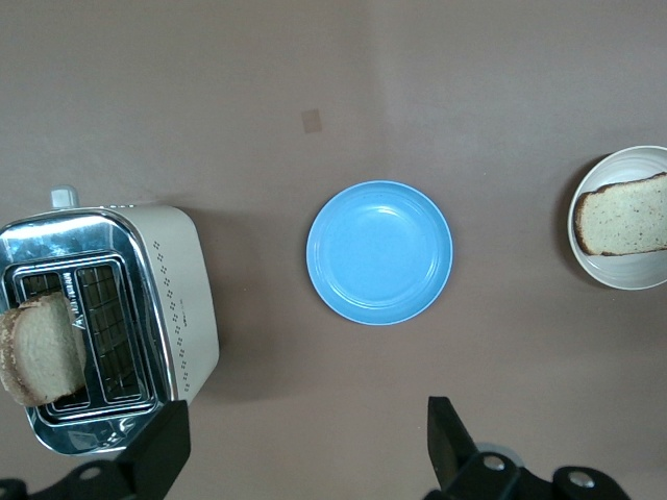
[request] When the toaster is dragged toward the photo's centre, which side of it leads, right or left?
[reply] right
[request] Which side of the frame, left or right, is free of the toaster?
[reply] right
